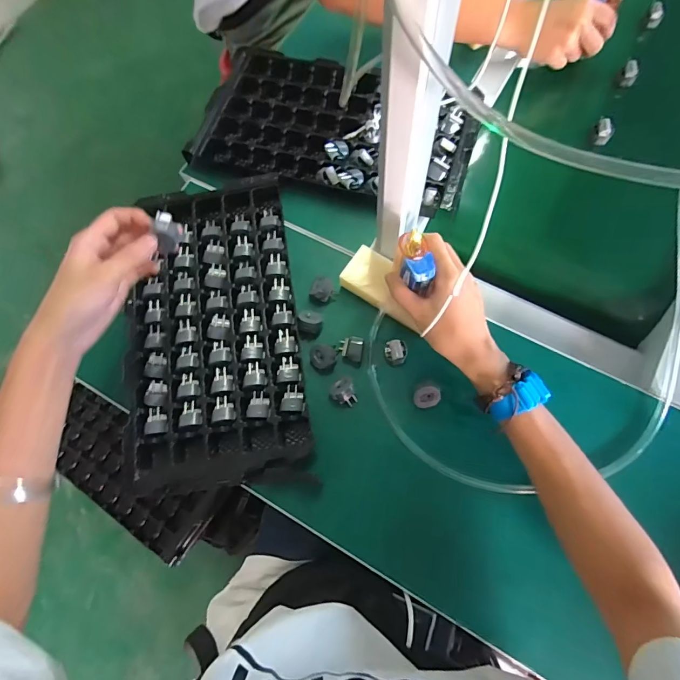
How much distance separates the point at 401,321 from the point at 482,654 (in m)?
0.341

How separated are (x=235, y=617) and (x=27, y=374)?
34.8 cm

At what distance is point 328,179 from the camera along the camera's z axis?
512 mm

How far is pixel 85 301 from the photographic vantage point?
33.4cm

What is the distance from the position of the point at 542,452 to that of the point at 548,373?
13.6cm

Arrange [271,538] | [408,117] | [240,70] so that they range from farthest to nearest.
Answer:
[240,70], [271,538], [408,117]

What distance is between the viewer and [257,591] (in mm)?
480

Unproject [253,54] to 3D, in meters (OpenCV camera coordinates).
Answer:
(-0.124, -0.410, 0.579)

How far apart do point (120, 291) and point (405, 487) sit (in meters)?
0.341

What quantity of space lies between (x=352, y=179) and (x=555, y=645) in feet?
1.676

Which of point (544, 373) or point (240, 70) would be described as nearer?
point (544, 373)

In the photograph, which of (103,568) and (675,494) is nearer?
(675,494)

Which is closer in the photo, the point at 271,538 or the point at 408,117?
the point at 408,117

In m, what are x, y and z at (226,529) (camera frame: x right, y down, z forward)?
(-0.220, 0.367, 0.784)

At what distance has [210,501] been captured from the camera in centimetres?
69.3

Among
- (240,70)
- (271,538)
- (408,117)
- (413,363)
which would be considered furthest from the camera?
(240,70)

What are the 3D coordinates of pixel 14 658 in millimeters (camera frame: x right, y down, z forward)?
(-214, 209, 266)

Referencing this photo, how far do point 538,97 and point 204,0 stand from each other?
0.635 m

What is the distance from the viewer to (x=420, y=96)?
27.9 cm

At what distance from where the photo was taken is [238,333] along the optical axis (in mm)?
463

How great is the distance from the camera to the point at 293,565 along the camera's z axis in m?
0.502

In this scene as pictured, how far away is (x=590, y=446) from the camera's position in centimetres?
41.8

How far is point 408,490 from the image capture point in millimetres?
429
